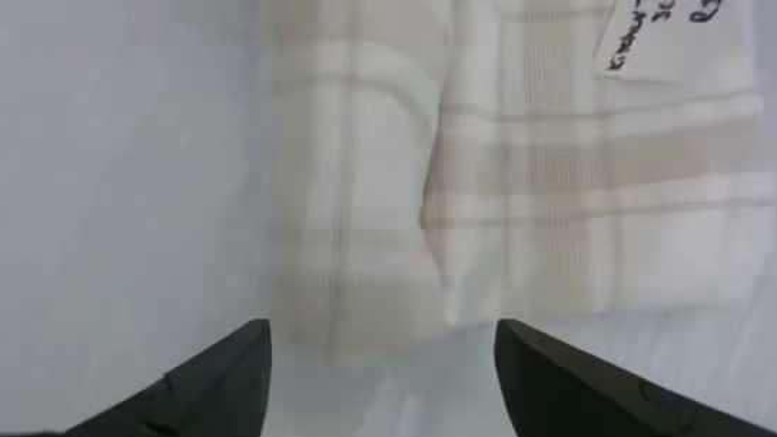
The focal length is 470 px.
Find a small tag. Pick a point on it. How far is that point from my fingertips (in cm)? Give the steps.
Where the fingertips would meet: at (389, 340), depth ≈ 10.9 cm
Small tag: at (670, 36), depth ≈ 17.1 cm
Ahead = object depth − fingertip depth = 17.1 − 10.9 = 6.2 cm
Right of the fingertips ≈ 11.1 cm
Down from the fingertips ≈ -10.2 cm
Straight-line distance = √(ahead² + right² + down²) = √(6.2² + 11.1² + (-10.2)²) = 16.3 cm
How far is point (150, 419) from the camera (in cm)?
6.1
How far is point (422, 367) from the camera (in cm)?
16.8
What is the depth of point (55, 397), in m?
0.17
